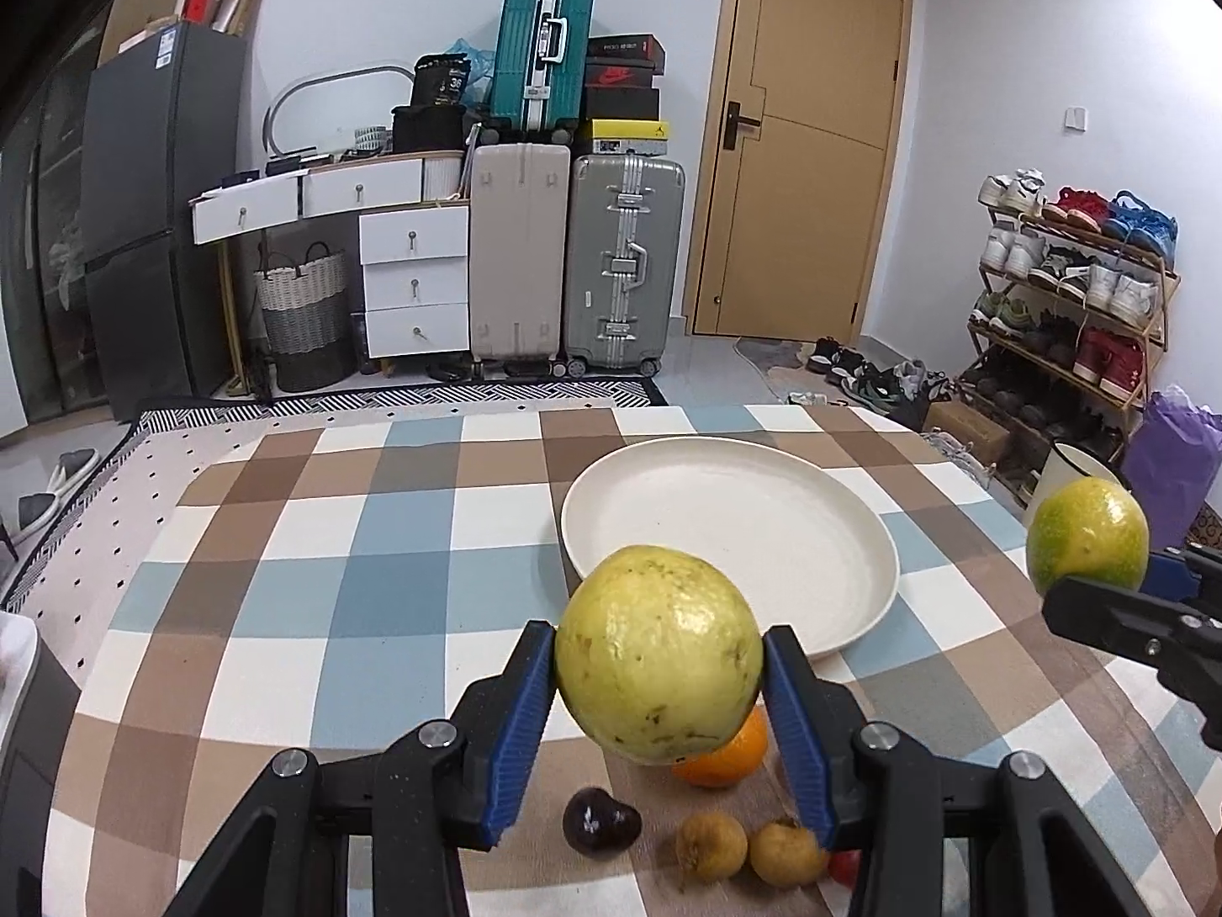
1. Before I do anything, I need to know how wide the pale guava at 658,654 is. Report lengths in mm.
Approx. 45 millimetres
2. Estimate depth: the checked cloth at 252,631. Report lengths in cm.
Approx. 20.7 centimetres
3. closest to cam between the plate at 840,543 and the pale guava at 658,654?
The pale guava
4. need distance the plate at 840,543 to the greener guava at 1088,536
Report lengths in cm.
Approx. 21.0 centimetres
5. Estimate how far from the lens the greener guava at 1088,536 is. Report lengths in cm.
Approx. 11.1 centimetres
